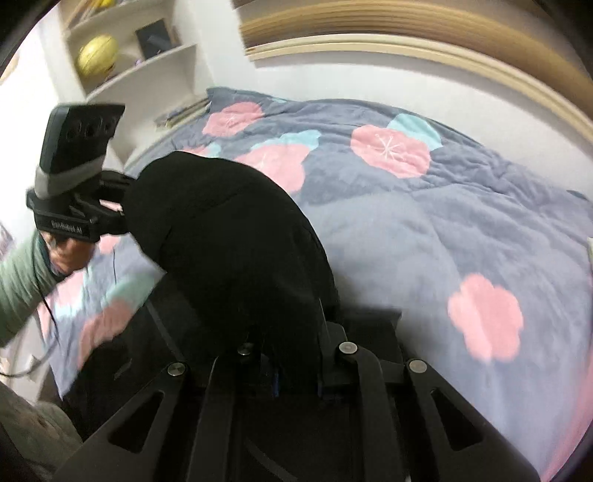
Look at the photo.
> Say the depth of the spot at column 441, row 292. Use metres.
I'd estimate 0.273 m.
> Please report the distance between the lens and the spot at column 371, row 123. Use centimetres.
Looks like 51.8 cm.
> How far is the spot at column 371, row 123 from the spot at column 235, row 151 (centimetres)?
My estimate is 38.2 cm.
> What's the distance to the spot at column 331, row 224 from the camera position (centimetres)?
Depth: 38.5 cm.
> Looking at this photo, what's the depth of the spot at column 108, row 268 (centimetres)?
The camera is 43.1 cm from the spot at column 108, row 268.
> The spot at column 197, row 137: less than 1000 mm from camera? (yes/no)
yes
